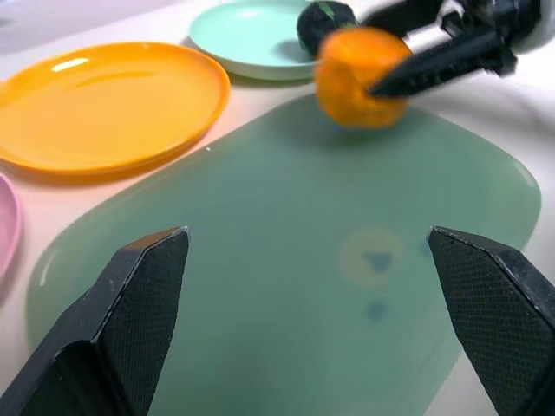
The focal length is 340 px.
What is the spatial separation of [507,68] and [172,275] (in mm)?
241

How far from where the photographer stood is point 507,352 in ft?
0.221

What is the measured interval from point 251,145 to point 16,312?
0.601ft

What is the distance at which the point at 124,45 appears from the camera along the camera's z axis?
355 mm

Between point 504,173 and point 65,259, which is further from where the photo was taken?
point 504,173

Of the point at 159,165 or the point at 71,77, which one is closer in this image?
the point at 159,165

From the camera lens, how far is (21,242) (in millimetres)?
206

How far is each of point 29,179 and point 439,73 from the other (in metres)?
0.291

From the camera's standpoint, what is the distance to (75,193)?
0.780ft

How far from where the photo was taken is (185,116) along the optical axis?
0.971 feet

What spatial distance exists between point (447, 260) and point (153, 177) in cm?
21.0

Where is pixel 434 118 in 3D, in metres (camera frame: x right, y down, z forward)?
(0.135, -0.079, 0.293)

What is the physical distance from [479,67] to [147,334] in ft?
0.797

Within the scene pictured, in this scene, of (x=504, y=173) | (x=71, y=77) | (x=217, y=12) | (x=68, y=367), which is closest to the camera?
(x=68, y=367)

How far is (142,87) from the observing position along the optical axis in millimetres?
331

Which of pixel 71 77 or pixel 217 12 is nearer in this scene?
pixel 71 77

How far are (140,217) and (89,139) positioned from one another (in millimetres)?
105

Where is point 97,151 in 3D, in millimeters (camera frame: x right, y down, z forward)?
(-140, -45, 264)

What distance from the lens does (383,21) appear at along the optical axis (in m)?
0.263

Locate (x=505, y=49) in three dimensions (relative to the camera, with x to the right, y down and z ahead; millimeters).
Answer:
(141, -100, 210)

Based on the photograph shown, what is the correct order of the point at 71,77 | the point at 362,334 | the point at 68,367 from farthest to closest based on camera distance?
the point at 71,77 > the point at 362,334 > the point at 68,367

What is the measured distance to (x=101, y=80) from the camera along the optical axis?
339 mm

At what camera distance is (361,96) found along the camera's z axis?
23.3 cm
